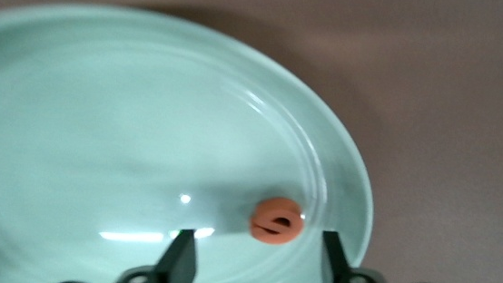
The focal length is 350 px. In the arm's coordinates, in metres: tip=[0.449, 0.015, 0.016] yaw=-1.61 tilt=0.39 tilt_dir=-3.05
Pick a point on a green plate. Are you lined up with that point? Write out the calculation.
Green plate: at (127, 138)
Where the gripper would land: (260, 230)
Error right in the image: about -0.055 m
Error up in the image: about 0.053 m
Image right, in the arm's axes = (cos(yaw), sin(yaw)) = (cos(-1.61), sin(-1.61)) = (-0.039, -0.999)
Image up, in the arm's axes = (-sin(yaw), cos(yaw)) = (0.999, -0.039)
Move = error right * image right + error up * image up = -0.055 * (-0.039, -0.999) + 0.053 * (0.999, -0.039) = (0.055, 0.053) m
New position = tip + move = (0.449, 0.015) + (0.055, 0.053) = (0.504, 0.068) m
Length of the move = sqrt(0.055^2 + 0.053^2) = 0.076 m
Lined up (within 0.02 m)? 0.076 >= 0.02, so no
